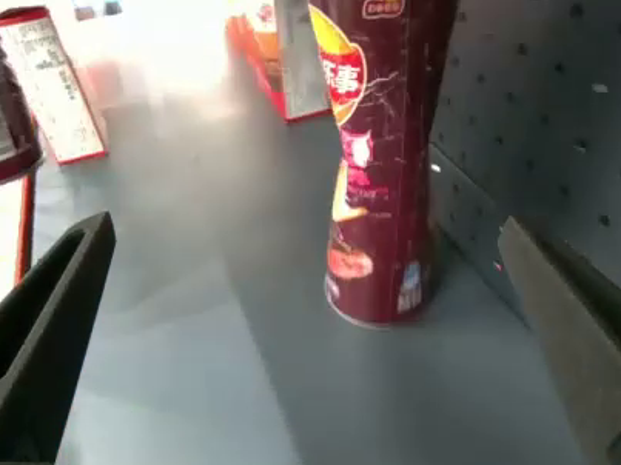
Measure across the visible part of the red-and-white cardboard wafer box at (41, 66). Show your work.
Actual size ≈ 13.3 cm
Opposite edges: (17, 8), (82, 160)
Size in pixels = sqrt((82 - 17)^2 + (160 - 8)^2) = 165 px
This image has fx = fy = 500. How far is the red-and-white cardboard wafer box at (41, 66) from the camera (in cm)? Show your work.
Depth = focal length * actual size / size in pixels = 500 * 13.3 / 165 = 40.3 cm
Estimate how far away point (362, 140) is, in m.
0.217
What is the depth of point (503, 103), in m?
0.260
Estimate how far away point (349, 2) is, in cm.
18.1
